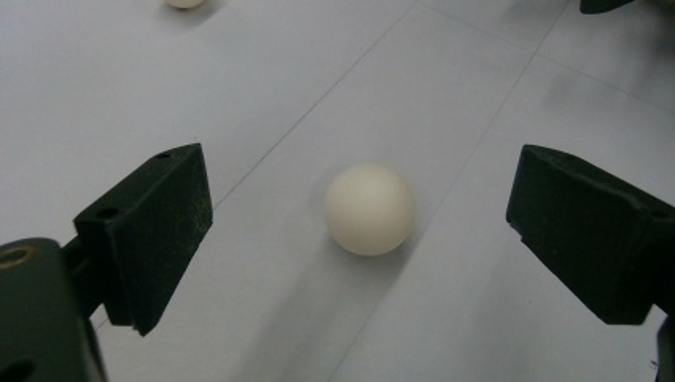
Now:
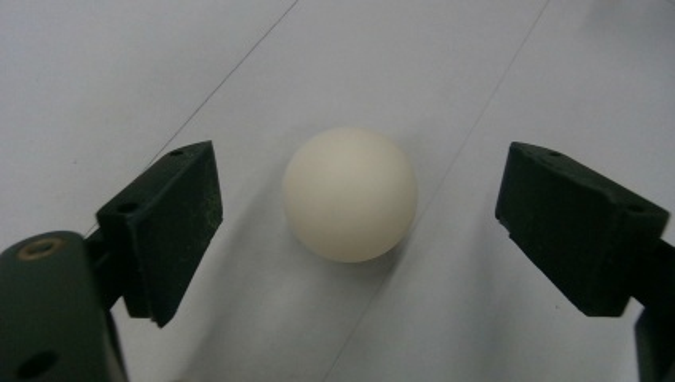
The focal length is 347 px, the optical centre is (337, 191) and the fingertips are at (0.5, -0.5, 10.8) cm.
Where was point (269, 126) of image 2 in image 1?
[312, 168]
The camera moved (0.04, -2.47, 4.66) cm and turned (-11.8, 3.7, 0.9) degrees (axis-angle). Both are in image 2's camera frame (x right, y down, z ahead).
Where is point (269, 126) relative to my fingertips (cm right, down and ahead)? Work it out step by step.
Match in image 1: (312, 168)
Lens distortion: small
Without the rotation = (312, 168) rotated by (11.8, -3.7, -0.9) degrees = (287, 94)
Shift in y = 94 - 126 = -32 px
Pixels from centre = 94 - 191 = -97 px
Depth = (focal length * move down - pixels from centre * move ahead) / shift = (347 * (-2.47) - (-97) * 4.66) / (-32) = (-857.09 - (-452.02)) / (-32) = -405.07 / (-32) = 12.7 cm
Right of the camera = (x - centre x) * depth / focal length = (269 - 337) * 12.7 / 347 = -2.5 cm
Down from the camera = (y - centre y) * depth / focal length = (126 - 191) * 12.7 / 347 = -2.4 cm
Offset = (right, down, depth) - fingertips = (-2.5, -2.4, 12.7) - (0.5, -0.5, 10.8) = (-3.0, -1.9, 1.9) cm
Between the fingers? no
